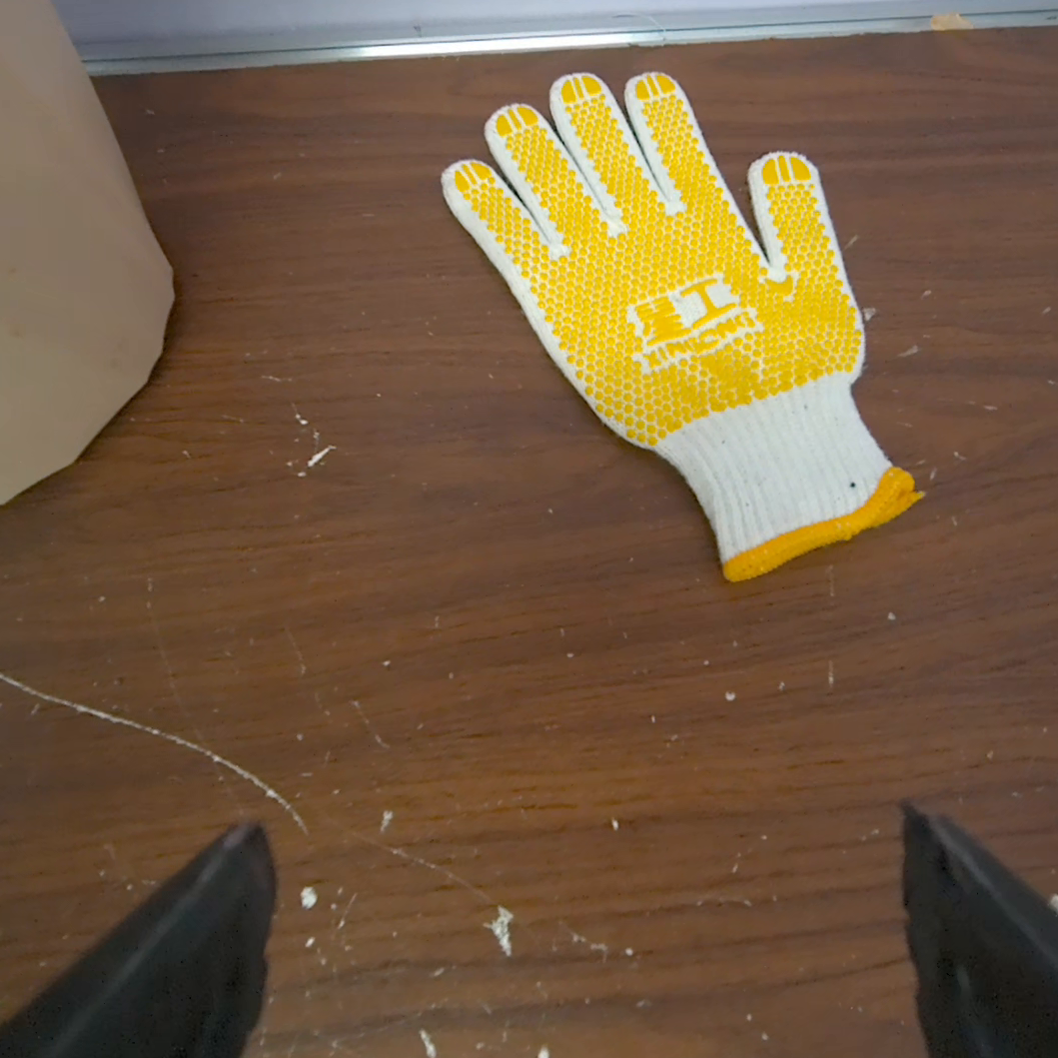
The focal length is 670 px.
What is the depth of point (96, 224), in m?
0.204
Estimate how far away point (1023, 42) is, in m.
0.343
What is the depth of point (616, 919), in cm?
19.5
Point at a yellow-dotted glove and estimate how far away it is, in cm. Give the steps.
Pixel: (700, 332)
Edges: (559, 80), (864, 529)
Span in pixels = √((864 - 559)² + (529 - 80)²) = 543 px
Physical span ≈ 22.6 cm
Depth = focal length × physical span / span in pixels = 670 × 22.6 / 543 = 27.9 cm
